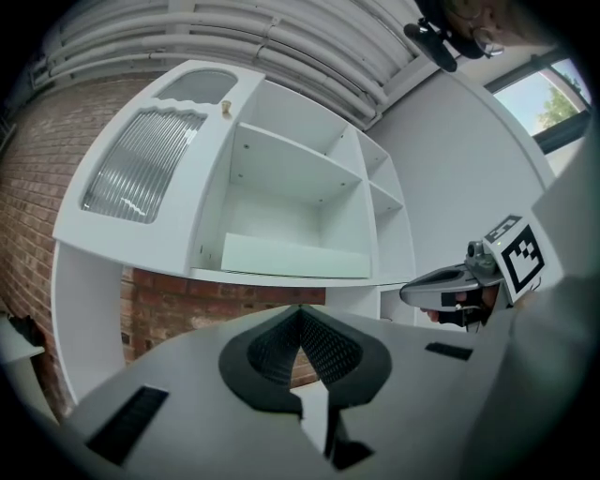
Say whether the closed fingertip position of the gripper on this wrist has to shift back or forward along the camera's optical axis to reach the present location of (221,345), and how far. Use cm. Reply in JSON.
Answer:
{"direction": "back", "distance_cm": 6.5}

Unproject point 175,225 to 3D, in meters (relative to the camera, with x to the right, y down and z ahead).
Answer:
(-0.165, -0.017, 0.154)

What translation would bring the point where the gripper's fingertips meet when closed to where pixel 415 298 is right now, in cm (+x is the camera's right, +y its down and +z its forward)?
(14.3, 2.5, 3.5)

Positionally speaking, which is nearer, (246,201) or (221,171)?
(221,171)

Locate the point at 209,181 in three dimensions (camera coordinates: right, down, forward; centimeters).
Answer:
(-14.2, -9.0, 19.3)

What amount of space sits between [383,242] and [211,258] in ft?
2.221

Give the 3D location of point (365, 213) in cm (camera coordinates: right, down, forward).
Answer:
(19.3, -7.4, 38.9)

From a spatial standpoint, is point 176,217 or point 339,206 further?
point 339,206

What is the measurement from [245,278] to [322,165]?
1.149 ft

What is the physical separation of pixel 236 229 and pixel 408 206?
3.325 ft

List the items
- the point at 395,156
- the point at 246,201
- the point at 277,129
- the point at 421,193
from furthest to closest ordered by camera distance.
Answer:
the point at 395,156 > the point at 421,193 > the point at 277,129 > the point at 246,201

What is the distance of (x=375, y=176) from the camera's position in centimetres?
68.2

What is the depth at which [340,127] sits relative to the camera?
1.676 ft

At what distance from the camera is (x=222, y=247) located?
404mm

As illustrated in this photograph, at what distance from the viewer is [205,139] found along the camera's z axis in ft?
0.629

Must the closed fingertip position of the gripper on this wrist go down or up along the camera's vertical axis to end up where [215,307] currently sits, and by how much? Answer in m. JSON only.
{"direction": "down", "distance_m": 0.180}

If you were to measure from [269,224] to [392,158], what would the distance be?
111.5 cm

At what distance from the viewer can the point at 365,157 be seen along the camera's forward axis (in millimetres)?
647

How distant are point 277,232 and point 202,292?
1.101 feet

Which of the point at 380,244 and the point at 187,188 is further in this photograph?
the point at 380,244

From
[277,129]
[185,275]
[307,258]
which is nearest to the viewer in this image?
[185,275]

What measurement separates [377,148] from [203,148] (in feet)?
2.414

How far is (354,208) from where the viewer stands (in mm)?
430

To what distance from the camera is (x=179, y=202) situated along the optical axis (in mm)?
160

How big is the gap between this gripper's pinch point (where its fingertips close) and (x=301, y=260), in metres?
0.142

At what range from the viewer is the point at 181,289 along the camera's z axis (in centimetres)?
37.2

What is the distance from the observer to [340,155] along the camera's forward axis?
1.754 feet
